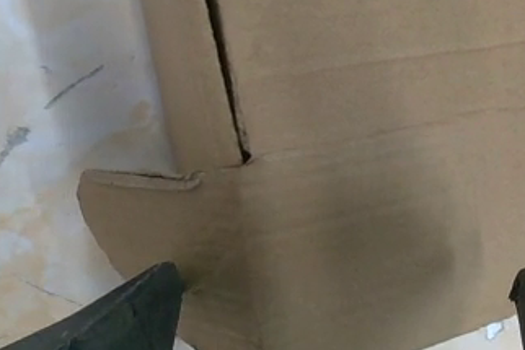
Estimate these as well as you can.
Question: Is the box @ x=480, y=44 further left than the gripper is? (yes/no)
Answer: no

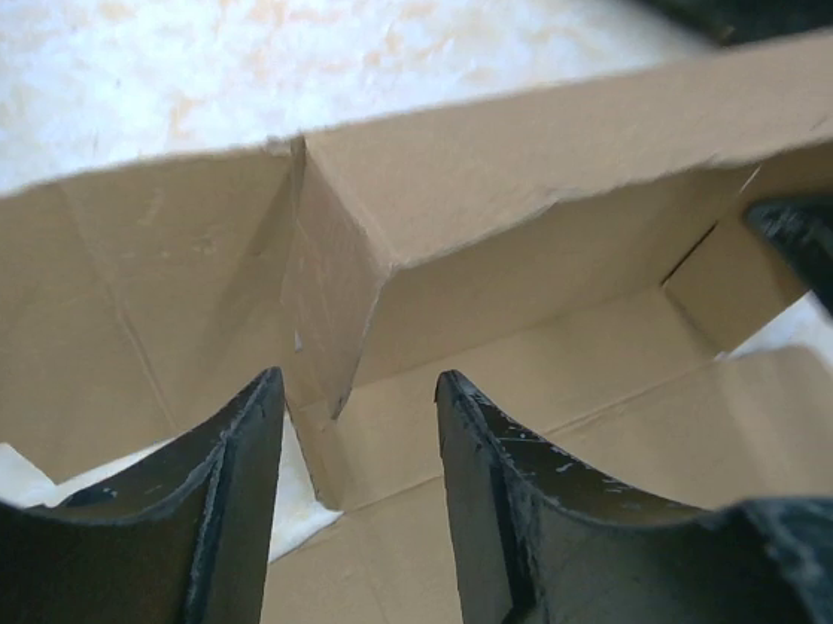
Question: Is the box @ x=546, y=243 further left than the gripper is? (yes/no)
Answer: no

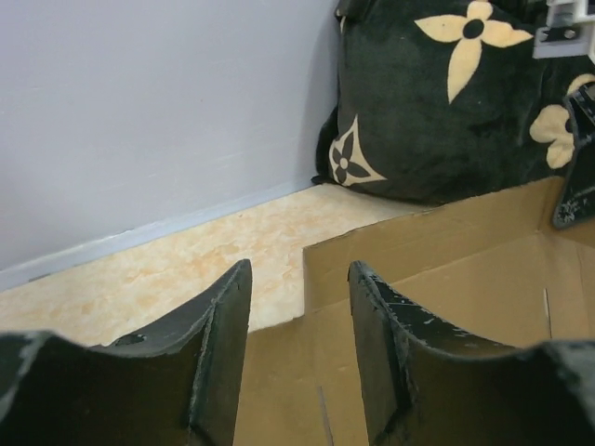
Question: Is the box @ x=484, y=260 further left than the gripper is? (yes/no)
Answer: no

